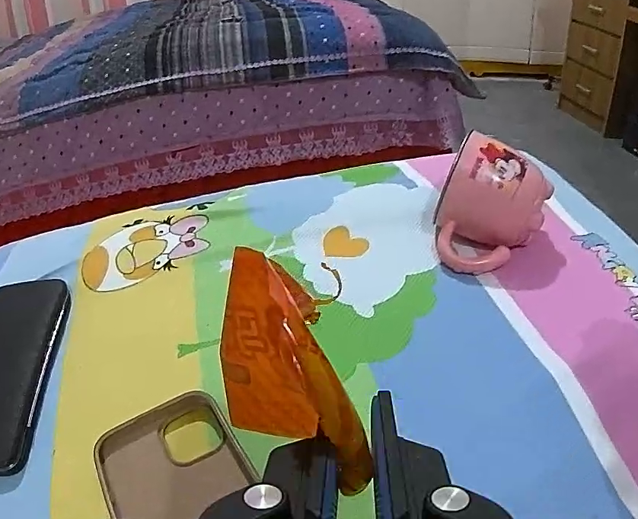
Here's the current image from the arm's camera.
Query: What's the depth of pixel [239, 479] in this frame?
Result: 0.206 m
Query: Point to a brown phone case, then give the depth in m. Not visible? Then just say "n/a".
Result: [172, 462], 0.216 m
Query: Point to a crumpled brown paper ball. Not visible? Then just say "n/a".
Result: n/a
Query: Is the black case at [1, 376] nearer the camera than pixel [550, 174], or is it the reverse? Not visible? Then just say "n/a".
Result: the black case at [1, 376]
Query: Farther one, pixel [129, 375] or pixel [596, 11]?
Result: pixel [596, 11]
